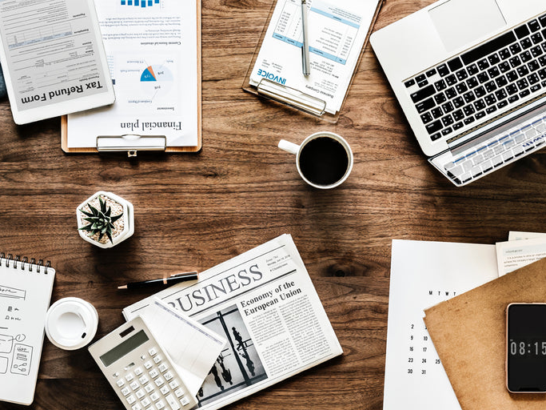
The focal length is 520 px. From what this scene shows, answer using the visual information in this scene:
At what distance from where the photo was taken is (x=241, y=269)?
0.98 meters

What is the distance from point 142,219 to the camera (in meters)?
0.98

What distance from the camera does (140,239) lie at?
98cm

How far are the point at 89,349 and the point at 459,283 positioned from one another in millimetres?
697

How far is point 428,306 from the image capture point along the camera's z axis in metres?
0.99

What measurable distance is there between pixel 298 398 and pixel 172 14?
0.76 meters

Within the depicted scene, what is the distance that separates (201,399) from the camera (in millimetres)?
984

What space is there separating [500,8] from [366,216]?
432 mm

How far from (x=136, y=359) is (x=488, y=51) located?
840mm

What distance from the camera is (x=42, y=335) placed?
97cm

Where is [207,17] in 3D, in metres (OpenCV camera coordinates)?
(-0.12, -0.35, 0.97)

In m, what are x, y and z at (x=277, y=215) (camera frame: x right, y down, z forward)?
(0.01, 0.02, 0.98)

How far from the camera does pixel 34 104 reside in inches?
38.1

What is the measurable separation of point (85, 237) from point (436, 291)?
648 mm

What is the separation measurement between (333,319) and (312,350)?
2.7 inches

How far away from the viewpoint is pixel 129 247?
982mm

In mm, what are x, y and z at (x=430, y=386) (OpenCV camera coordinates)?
(293, 337, 985)

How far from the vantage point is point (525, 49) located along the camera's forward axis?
3.06 feet
